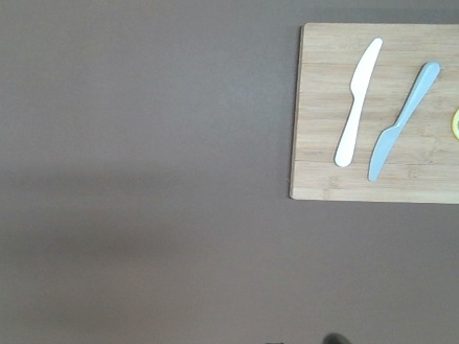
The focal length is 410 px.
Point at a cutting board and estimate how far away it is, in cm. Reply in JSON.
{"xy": [431, 167], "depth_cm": 56.0}
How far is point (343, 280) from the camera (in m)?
0.602
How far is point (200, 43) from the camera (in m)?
0.550
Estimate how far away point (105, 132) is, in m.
0.577
